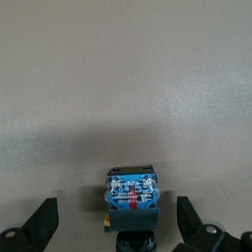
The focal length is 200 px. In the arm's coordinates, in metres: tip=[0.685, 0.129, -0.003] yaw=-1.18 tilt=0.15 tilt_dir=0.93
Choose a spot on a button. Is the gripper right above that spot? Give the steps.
Button: at (132, 202)
Spot straight below the gripper: (117, 200)
Error right in the image ~ 0.014 m
Error up in the image ~ 0.008 m
Image right, in the arm's axes = (cos(yaw), sin(yaw)) = (cos(-1.18), sin(-1.18)) = (0.381, -0.925)
Image up, in the arm's axes = (-sin(yaw), cos(yaw)) = (0.925, 0.381)
Move = error right * image right + error up * image up = 0.014 * (0.381, -0.925) + 0.008 * (0.925, 0.381) = (0.013, -0.010) m
Target = tip + move = (0.685, 0.129) + (0.013, -0.010) = (0.698, 0.119) m
Length of the move = sqrt(0.013**2 + (-0.010)**2) = 0.016 m
Lined up (within 0.02 m)? 0.016 < 0.02, so yes
